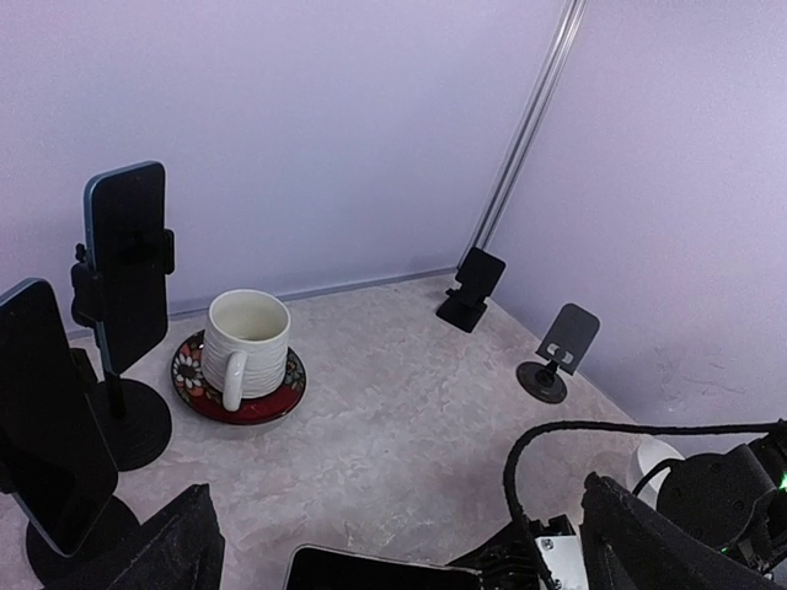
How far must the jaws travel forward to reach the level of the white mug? About 0.361m.
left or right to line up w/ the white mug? Left.
